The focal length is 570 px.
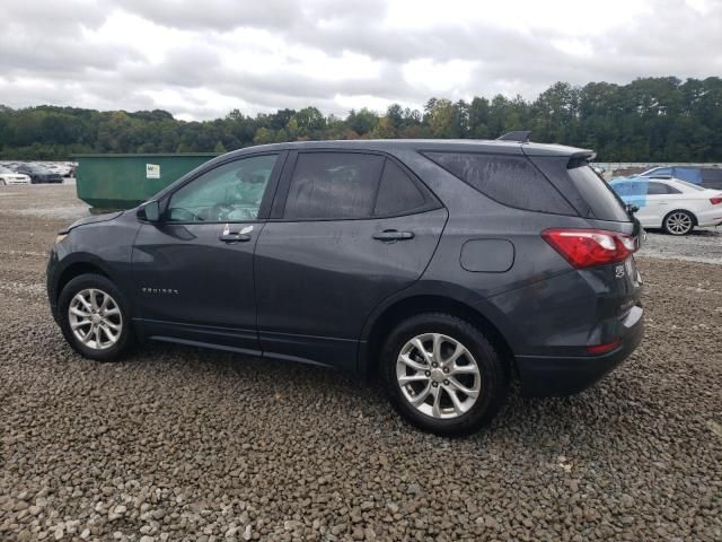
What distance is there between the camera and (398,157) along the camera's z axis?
138 inches

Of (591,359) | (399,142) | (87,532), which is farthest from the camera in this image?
(399,142)

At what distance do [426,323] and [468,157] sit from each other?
1.00 meters

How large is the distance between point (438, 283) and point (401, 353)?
50cm

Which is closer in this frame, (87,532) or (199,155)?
(87,532)

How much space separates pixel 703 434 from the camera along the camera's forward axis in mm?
3395

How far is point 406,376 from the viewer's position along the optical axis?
11.0 feet

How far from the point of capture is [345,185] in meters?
3.60

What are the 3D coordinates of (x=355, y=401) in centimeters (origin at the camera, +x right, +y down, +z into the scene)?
(-3, 88, 384)

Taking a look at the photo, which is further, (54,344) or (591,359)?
(54,344)

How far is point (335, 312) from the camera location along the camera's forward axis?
3479mm

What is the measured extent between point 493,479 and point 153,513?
167 centimetres

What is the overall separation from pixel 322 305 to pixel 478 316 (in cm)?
96

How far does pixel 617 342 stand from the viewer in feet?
10.1

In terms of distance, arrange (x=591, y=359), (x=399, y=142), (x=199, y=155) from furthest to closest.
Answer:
(x=199, y=155) → (x=399, y=142) → (x=591, y=359)

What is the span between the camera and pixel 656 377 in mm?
4230

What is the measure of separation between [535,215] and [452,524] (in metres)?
1.61

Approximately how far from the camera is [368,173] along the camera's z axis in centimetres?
356

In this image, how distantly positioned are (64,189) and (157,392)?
32.3 meters

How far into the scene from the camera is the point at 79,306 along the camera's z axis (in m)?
4.46

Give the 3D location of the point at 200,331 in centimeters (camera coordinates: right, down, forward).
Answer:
(-113, 42, 400)

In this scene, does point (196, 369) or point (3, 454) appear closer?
point (3, 454)

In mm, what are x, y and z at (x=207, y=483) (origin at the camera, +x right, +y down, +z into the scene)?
(-776, 1071, 2873)
